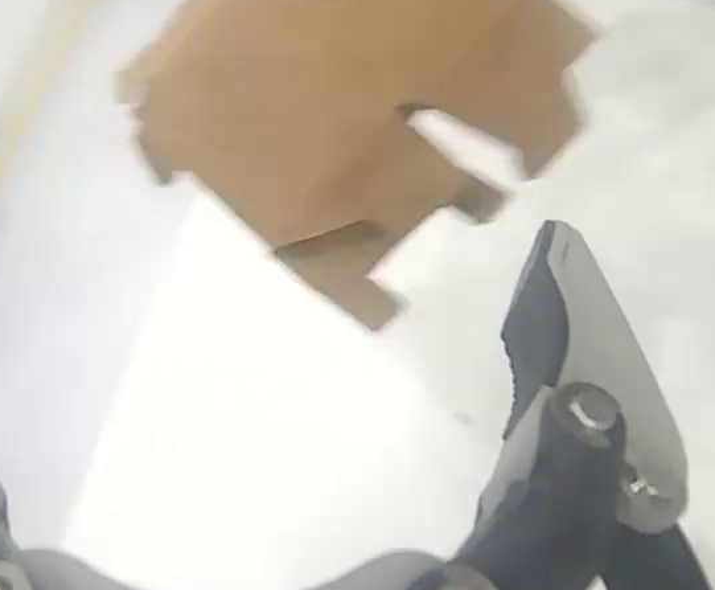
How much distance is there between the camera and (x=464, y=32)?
216 mm

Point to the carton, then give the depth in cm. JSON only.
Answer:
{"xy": [336, 69], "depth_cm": 21.3}

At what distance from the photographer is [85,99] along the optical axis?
253.4 cm

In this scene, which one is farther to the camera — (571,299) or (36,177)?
(36,177)

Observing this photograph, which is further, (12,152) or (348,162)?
(12,152)

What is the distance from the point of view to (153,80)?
0.739 feet

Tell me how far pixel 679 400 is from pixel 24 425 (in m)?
2.021

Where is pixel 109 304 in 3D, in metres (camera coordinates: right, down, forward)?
(-0.780, 0.041, 1.933)

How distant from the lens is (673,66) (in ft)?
1.621

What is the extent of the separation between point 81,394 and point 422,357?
1622 mm

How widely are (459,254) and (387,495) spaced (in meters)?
0.193

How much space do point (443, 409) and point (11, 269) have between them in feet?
7.856

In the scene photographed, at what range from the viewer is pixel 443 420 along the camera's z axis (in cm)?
49.9

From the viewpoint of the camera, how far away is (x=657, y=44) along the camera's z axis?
50.8cm

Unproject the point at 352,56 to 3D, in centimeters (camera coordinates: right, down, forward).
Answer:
(-0.1, -8.1, 21.2)

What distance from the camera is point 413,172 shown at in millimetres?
230

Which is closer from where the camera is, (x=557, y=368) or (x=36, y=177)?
(x=557, y=368)

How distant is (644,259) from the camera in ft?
1.520
